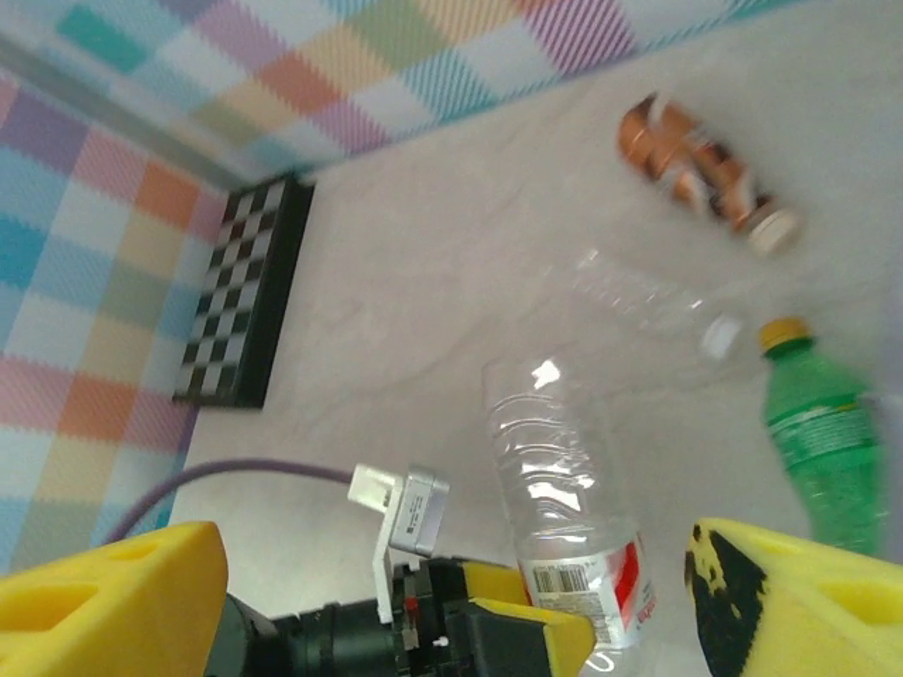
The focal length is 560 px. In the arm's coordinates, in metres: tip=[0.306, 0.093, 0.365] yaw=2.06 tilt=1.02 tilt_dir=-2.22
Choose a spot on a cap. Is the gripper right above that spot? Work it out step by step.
Cap: pixel (785, 330)
Spot straight below the gripper: (761, 579)
Gap right in the image ~ 0.051 m
Gap up in the image ~ 0.147 m
Image right, in the arm's axes = (cos(yaw), sin(yaw)) = (cos(2.06), sin(2.06)) = (-0.470, 0.883)
Image up, in the arm's axes = (-sin(yaw), cos(yaw)) = (-0.883, -0.470)
Move = gap right * image right + gap up * image up = 0.051 * (-0.470, 0.883) + 0.147 * (-0.883, -0.470) = (-0.154, -0.024) m
Goal = tip + move = (0.306, 0.093) + (-0.154, -0.024) = (0.152, 0.069) m
Length of the move = sqrt((-0.154)**2 + (-0.024)**2) = 0.156 m
Lined up (within 0.02 m)? 0.156 >= 0.02, so no
